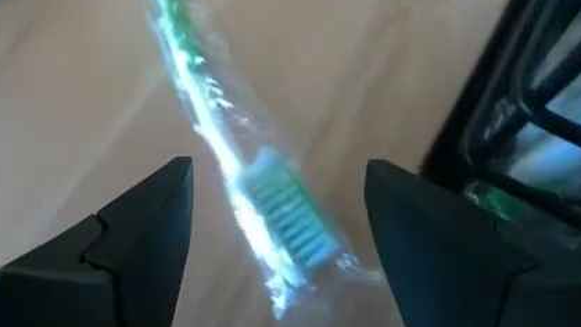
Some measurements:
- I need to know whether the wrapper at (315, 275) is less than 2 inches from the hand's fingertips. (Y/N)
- Y
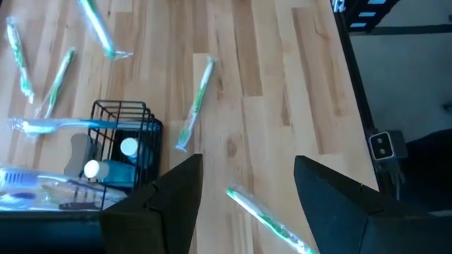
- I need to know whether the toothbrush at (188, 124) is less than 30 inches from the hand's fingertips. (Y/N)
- Y
